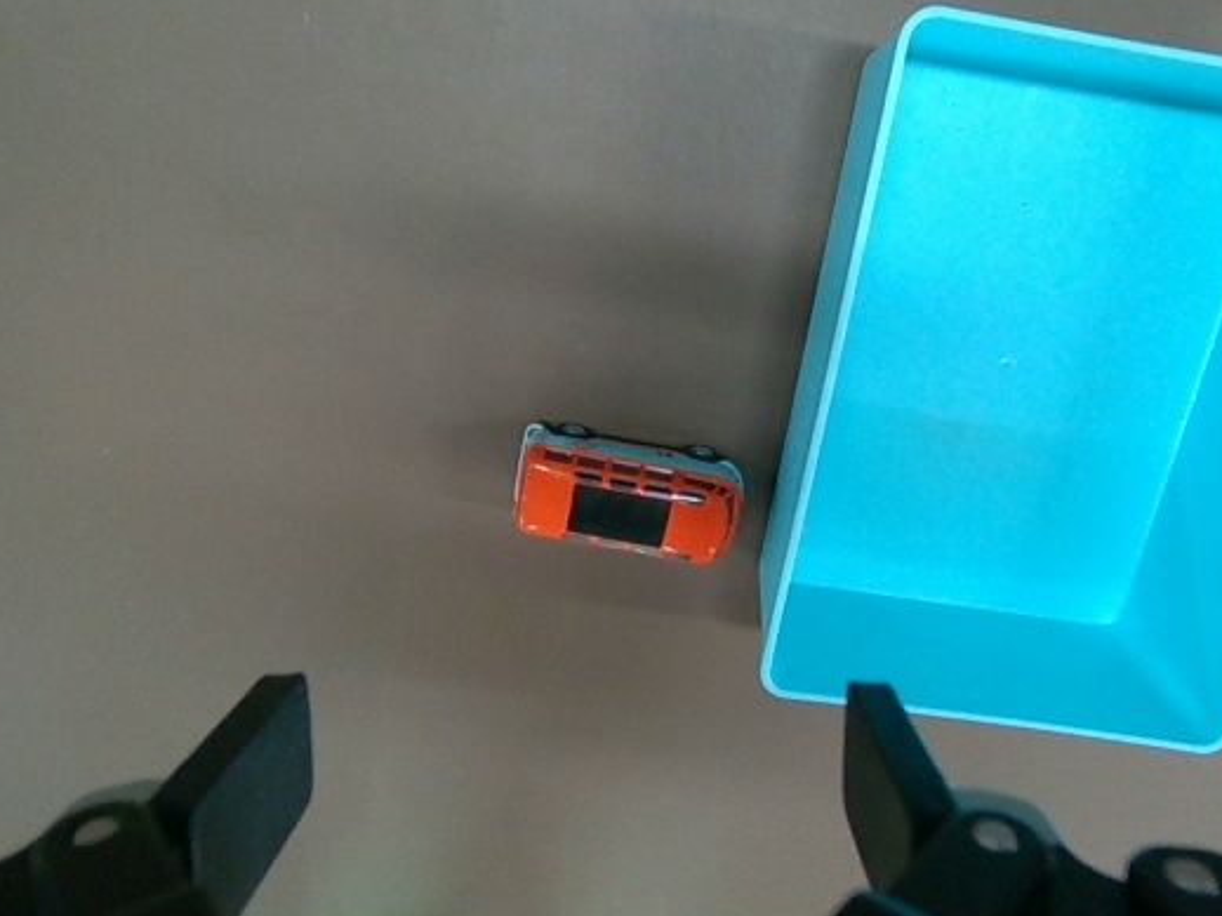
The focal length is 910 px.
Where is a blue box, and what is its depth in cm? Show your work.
Pixel: (822, 370)
Endpoints: (1029, 728), (1145, 45)
Size in the image = √((1145 - 1029)² + (728 - 45)²) = 693 px
Real size ≈ 31.3 cm
Distance from the camera = focal length · real size / size in the image = 910 · 31.3 / 693 = 41.1 cm
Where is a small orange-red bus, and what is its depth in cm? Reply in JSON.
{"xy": [627, 498], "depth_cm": 46.5}
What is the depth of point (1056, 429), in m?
0.504
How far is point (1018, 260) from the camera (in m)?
0.480
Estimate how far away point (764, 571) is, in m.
0.502
